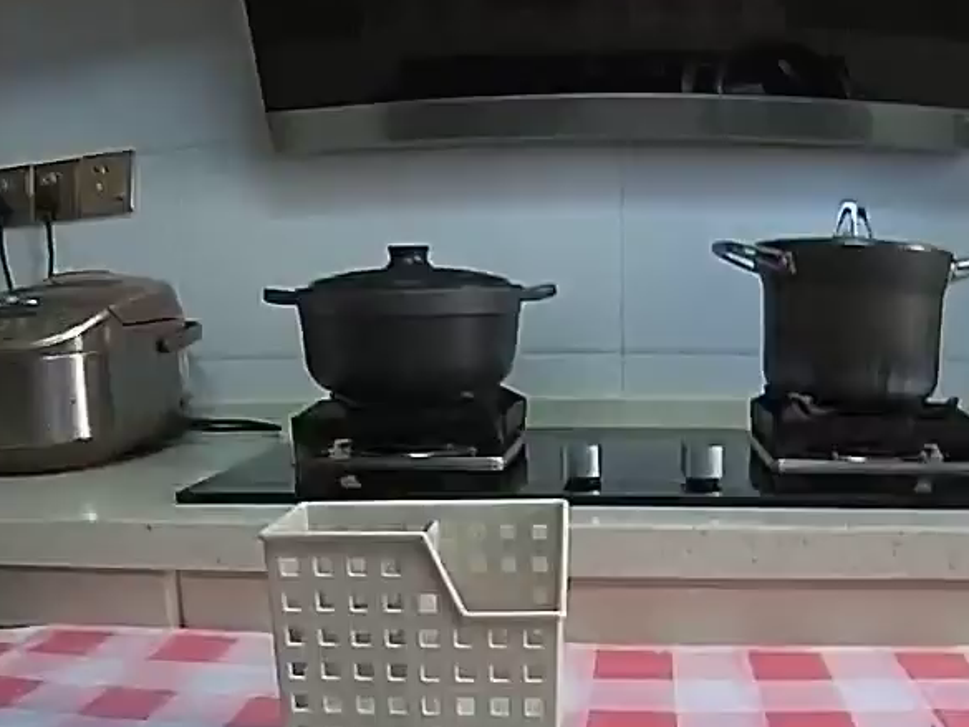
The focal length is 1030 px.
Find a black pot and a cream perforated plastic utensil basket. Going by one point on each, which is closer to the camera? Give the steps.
Black pot: pixel (406, 332), depth ≈ 96.9 cm
Cream perforated plastic utensil basket: pixel (416, 615), depth ≈ 49.6 cm
Compare the depths: 49.6 < 96.9
Closer: cream perforated plastic utensil basket
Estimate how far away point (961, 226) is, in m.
1.213
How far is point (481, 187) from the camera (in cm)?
129.5
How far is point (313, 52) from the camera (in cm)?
113.6
